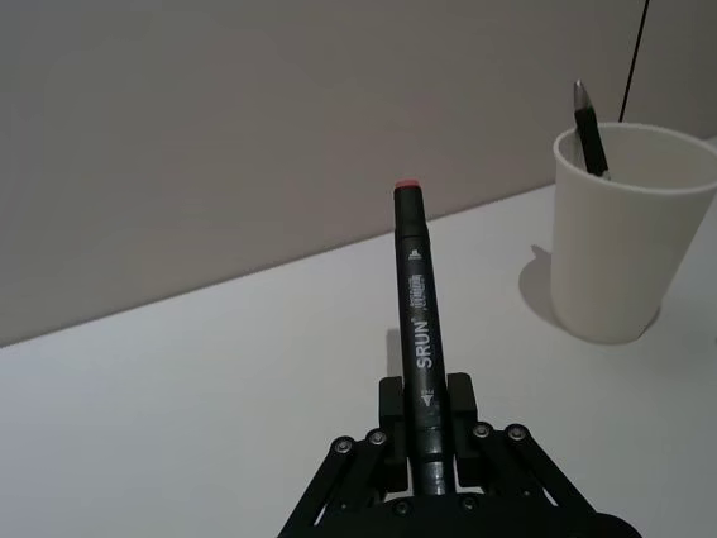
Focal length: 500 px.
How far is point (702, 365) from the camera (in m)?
0.284
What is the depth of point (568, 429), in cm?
24.5
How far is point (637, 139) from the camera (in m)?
0.291
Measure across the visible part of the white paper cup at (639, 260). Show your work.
Actual span ≈ 12.3 cm
Opposite edges: (638, 335), (643, 125)
Span in the image = sqrt((643 - 638)^2 + (335 - 125)^2) = 210 px
